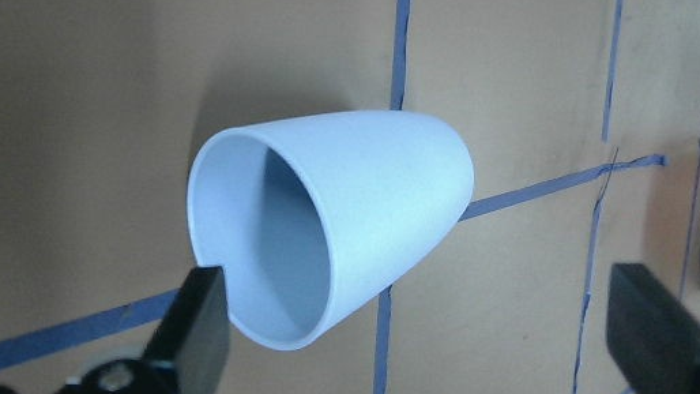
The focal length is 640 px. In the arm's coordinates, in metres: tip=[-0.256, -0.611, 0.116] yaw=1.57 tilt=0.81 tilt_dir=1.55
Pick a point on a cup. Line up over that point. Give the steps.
Cup: pixel (282, 228)
Going straight down, the gripper lands at: (188, 183)
Error right in the picture ≈ 0.036 m
Error up in the picture ≈ -0.027 m
Picture right, in the arm's axes = (cos(yaw), sin(yaw)) = (cos(1.57), sin(1.57)) = (0.001, 1.000)
Picture up, in the arm's axes = (-sin(yaw), cos(yaw)) = (-1.000, 0.001)
Move = error right × picture right + error up × picture up = 0.036 × (0.001, 1.000) + (-0.027) × (-1.000, 0.001) = (0.027, 0.036) m
Target = tip + move = (-0.256, -0.611) + (0.027, 0.036) = (-0.229, -0.575) m
Distance to move = √(0.027² + 0.036²) = 0.045 m
Already lined up (within 0.02 m)? 0.045 ≥ 0.02, so no
